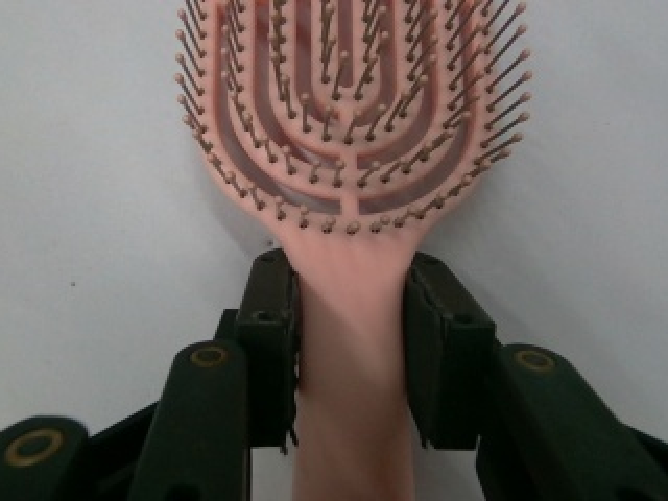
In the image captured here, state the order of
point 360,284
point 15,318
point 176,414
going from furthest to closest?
point 15,318
point 360,284
point 176,414

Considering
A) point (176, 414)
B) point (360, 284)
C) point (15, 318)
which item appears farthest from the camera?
point (15, 318)

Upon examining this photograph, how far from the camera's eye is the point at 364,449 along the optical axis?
80mm

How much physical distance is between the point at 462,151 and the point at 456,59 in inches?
0.67

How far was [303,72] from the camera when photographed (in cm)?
8.3

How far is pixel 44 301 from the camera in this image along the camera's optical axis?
106 mm

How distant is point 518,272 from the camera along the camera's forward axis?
0.370 ft

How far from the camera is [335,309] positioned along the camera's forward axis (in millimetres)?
78

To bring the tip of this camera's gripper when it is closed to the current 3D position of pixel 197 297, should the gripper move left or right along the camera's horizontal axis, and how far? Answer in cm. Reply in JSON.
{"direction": "left", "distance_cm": 3.4}

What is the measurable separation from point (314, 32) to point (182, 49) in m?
0.045

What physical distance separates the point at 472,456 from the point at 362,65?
0.084 meters

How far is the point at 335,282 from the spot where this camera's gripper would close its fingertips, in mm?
35

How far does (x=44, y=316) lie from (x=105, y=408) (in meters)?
0.027

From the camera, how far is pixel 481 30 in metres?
0.086

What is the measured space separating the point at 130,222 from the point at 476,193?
8.5 cm

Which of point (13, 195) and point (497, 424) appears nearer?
point (497, 424)

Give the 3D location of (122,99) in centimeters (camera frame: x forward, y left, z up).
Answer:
(11.0, 5.3, 3.8)

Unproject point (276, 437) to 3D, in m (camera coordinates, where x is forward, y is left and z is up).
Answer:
(0.071, 0.009, -0.029)

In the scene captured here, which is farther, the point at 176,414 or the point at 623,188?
the point at 623,188

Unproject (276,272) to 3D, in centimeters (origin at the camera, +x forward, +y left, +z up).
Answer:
(8.1, 1.0, -0.4)

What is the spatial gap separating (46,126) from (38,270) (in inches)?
1.43

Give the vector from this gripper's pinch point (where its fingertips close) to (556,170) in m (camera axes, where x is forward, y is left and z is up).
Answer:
(0.002, -0.054, 0.026)

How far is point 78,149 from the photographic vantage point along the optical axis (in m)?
0.109

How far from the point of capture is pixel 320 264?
0.078 metres

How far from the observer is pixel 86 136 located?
109 millimetres

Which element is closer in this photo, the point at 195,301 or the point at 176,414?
the point at 176,414

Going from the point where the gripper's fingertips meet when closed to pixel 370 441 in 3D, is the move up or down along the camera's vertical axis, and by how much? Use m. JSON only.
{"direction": "down", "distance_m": 0.027}
